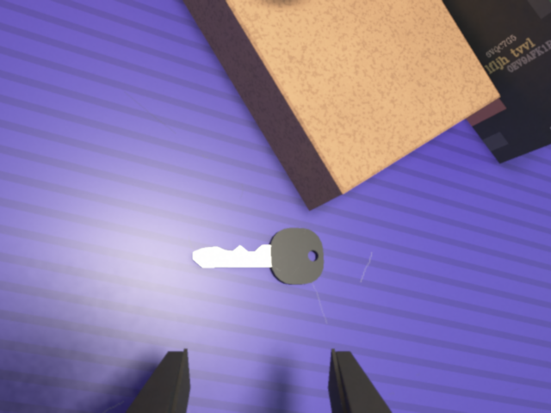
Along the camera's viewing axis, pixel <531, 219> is 214 millimetres out.
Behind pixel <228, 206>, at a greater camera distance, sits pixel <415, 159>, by 30 millimetres.
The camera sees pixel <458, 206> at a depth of 202 millimetres.
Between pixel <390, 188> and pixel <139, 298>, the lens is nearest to pixel <139, 298>.
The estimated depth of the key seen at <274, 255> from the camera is 168 millimetres.
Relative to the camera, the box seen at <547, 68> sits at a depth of 173 millimetres.
